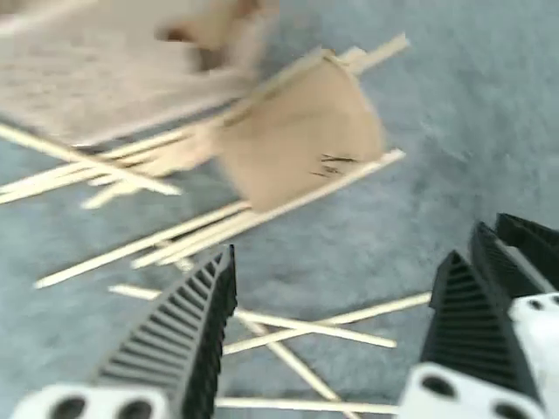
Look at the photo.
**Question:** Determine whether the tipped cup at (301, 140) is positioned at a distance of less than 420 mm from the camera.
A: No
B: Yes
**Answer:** B: Yes

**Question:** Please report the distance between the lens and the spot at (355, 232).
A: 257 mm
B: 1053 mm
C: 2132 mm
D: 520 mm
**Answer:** A: 257 mm

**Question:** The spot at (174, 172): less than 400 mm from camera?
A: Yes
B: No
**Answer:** A: Yes

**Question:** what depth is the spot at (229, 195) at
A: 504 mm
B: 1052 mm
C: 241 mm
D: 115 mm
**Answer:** C: 241 mm

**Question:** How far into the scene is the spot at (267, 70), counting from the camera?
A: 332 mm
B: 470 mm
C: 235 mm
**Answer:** C: 235 mm

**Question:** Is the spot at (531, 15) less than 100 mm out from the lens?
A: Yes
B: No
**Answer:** B: No

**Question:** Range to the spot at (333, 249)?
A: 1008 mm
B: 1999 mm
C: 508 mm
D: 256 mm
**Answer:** D: 256 mm

